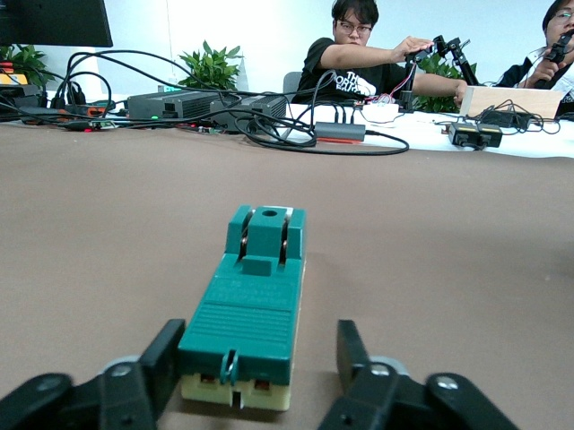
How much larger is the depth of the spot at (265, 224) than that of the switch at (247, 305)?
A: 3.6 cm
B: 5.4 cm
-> A
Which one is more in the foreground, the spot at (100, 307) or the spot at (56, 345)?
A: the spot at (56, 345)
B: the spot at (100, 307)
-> A
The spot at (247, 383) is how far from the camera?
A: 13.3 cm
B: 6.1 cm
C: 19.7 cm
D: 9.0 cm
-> A
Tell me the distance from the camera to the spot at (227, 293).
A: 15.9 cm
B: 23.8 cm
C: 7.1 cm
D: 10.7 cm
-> A
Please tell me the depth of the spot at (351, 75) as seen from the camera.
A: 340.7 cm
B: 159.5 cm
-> B
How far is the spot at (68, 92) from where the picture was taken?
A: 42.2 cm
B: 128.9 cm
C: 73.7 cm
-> C
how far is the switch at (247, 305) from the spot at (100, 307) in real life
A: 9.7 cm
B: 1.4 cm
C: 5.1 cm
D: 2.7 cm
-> A
